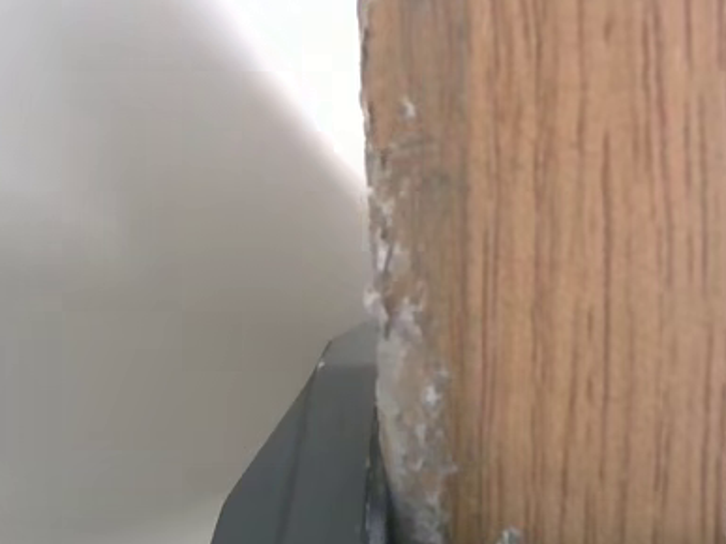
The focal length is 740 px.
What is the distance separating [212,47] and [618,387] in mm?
102

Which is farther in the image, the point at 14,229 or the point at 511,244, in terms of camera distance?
the point at 14,229

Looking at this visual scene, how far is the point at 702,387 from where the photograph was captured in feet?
0.17

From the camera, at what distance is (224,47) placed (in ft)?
0.44

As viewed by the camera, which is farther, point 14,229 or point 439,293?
point 14,229

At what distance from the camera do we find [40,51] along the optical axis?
0.367 ft

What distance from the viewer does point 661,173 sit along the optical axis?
52 millimetres

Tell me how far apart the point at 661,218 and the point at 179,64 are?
0.314 feet

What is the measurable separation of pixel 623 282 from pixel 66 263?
0.267ft

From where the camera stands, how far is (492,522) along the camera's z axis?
0.06m

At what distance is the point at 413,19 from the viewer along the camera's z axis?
0.05 m

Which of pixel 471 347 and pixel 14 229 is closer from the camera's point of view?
pixel 471 347

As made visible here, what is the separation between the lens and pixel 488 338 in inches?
2.13

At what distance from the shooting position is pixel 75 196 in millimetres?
110

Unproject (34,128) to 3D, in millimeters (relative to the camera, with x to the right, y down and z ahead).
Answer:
(-47, -20, 109)

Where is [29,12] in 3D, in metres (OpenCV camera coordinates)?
(-0.049, -0.038, 0.112)

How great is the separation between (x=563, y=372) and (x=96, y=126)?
0.09m

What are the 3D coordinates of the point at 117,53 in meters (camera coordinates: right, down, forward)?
(-0.038, -0.034, 0.120)

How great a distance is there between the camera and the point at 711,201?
52 mm

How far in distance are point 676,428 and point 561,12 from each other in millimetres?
32
